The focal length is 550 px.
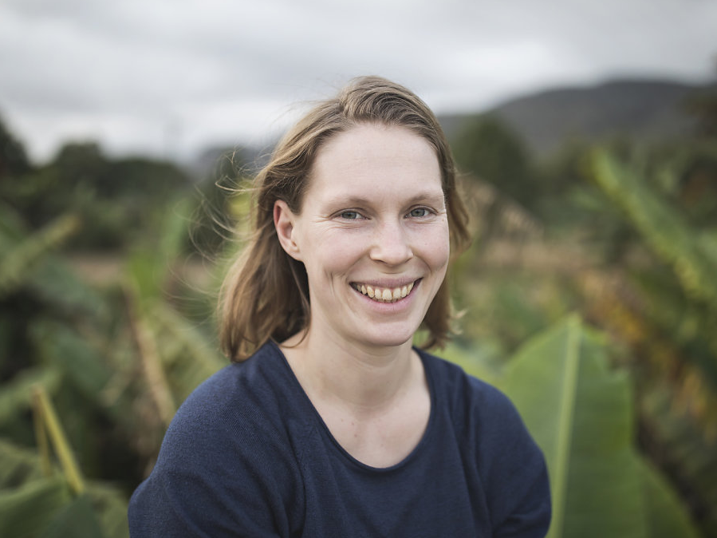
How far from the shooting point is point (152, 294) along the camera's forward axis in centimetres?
503

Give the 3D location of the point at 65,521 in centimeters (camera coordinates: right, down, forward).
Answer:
(-101, 87, 192)

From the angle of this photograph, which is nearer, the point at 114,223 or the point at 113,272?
the point at 113,272

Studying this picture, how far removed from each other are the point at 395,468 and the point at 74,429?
4.16 metres

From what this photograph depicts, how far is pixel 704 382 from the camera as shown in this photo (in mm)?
4604

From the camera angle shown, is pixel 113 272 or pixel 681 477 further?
pixel 113 272

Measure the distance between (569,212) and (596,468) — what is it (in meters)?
19.5

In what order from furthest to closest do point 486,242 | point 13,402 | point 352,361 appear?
point 486,242, point 13,402, point 352,361

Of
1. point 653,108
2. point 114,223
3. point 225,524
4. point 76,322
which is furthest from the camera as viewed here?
point 653,108

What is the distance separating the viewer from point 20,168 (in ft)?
42.7

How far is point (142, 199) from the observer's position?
79.6 ft

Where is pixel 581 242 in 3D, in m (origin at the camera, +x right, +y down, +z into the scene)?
(5.60, -0.67, 13.60)

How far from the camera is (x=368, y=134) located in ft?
4.67

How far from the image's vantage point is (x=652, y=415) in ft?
15.6

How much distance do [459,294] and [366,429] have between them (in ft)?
8.06

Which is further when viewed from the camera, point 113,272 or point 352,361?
point 113,272

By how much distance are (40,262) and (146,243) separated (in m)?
5.40

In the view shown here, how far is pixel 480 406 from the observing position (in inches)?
67.1

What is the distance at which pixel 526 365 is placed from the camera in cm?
270

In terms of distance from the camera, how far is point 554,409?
260cm

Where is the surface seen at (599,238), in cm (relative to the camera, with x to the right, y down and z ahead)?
(609, -78, 1370)

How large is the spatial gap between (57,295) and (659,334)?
7281 millimetres

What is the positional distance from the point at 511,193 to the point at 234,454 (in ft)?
90.8
